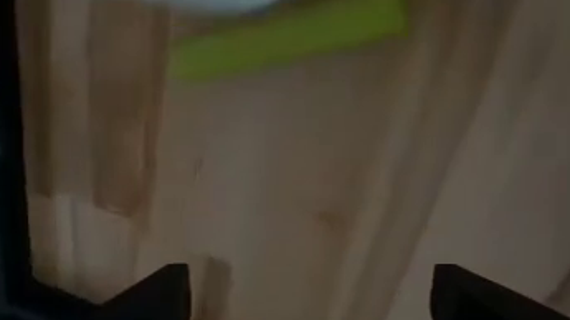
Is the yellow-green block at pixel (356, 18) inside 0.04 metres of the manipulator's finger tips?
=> No.
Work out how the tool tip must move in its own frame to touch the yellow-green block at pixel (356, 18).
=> Right 0.015 metres; up 0.051 metres; forward 0.071 metres.
